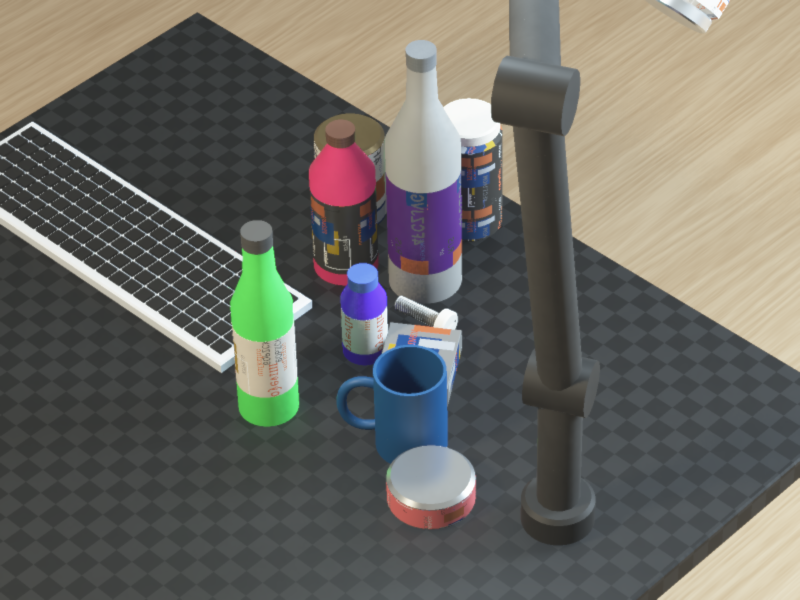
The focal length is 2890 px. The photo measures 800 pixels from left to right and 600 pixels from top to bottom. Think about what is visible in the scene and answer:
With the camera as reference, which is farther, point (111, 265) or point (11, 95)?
point (11, 95)

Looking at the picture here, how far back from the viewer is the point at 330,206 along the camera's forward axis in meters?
2.935

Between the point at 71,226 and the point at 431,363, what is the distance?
0.479m

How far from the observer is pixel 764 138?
4.190 metres

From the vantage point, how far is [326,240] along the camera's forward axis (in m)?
2.970

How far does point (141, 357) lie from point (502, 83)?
2.565 feet

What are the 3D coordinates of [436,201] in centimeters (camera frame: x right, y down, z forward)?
(3.6, -9.8, 289.1)

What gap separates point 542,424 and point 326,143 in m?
0.494

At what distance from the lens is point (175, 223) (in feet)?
10.028

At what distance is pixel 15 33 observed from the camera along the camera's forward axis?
440.9cm

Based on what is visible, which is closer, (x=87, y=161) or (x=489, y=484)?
(x=489, y=484)

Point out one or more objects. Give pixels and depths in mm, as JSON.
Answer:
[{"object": "bottle", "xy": [342, 205], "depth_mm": 2931}, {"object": "bolt", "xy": [427, 314], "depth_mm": 2940}]

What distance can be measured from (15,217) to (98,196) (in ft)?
0.299

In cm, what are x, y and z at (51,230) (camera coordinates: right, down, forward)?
(-36.8, -7.3, 305.2)

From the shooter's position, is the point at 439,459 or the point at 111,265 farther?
the point at 111,265

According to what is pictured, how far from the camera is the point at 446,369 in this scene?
9.080ft

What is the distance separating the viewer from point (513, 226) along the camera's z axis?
3.068 m

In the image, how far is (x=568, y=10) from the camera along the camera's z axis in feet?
14.514
